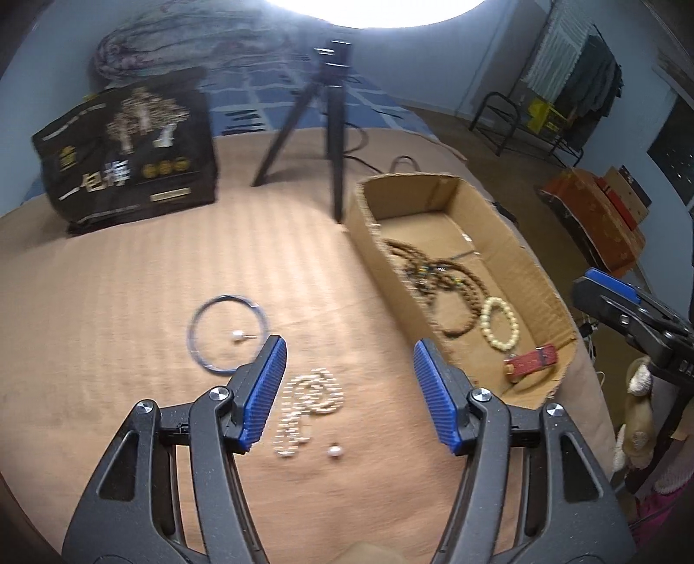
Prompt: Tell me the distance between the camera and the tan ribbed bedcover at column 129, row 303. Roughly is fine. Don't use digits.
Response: One hundred ninety-two millimetres

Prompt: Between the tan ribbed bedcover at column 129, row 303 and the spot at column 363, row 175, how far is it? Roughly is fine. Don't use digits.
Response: Three hundred thirty-six millimetres

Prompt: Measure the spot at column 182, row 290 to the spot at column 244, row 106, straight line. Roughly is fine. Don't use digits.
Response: Four hundred sixty-six millimetres

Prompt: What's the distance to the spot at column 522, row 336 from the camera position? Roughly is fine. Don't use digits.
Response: Two hundred sixty millimetres

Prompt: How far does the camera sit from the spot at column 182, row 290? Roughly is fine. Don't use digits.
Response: Two hundred fifteen millimetres

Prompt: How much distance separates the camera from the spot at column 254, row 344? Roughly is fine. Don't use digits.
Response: Two hundred seven millimetres

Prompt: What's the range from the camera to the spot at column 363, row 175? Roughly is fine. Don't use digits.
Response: Three hundred sixty-seven millimetres

